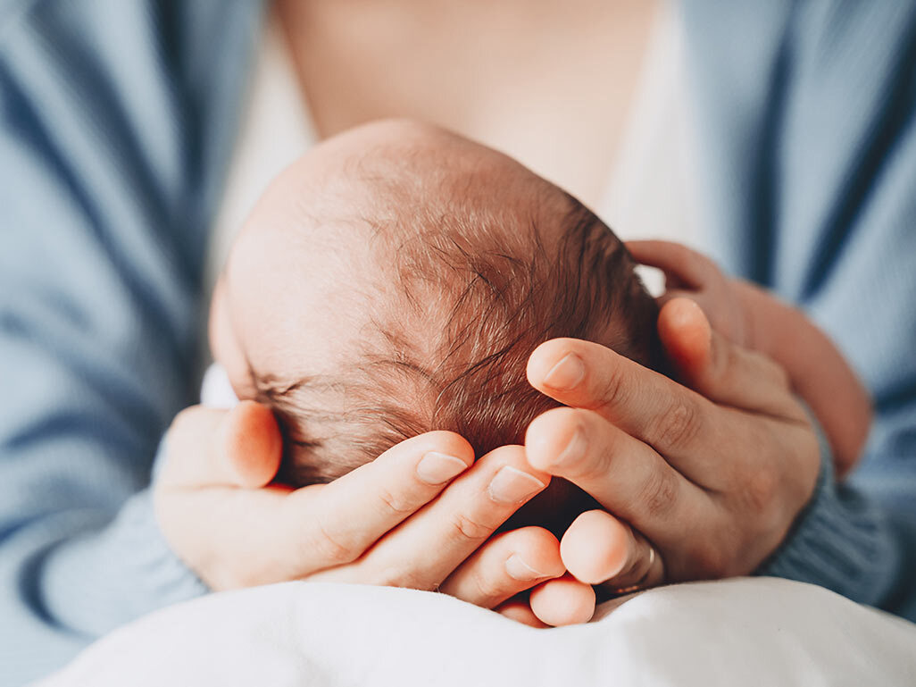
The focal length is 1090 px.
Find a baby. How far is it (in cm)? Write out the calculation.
Position in the image: (417, 300)
Endpoints: (211, 319), (797, 332)
Size in the image = sqrt((797 - 211)**2 + (332 - 319)**2) = 586 px
Physical size ~ 17.0 cm
Depth = focal length * physical size / size in the image = 1090 * 17.0 / 586 = 31.6 cm
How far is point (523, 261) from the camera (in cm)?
31.4
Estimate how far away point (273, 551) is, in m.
0.328
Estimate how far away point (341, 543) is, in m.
0.311
